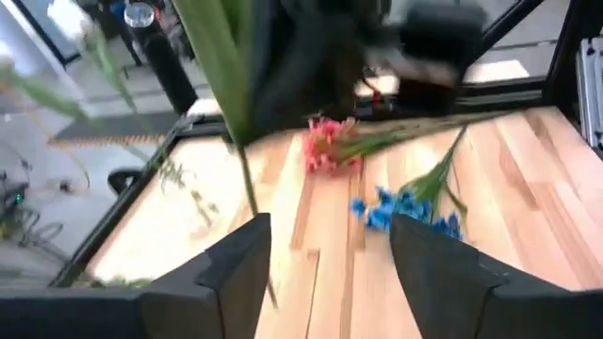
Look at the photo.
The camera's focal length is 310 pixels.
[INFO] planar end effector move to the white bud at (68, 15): left: 28 centimeters and up: 11 centimeters
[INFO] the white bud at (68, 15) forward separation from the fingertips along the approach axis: 29 centimeters
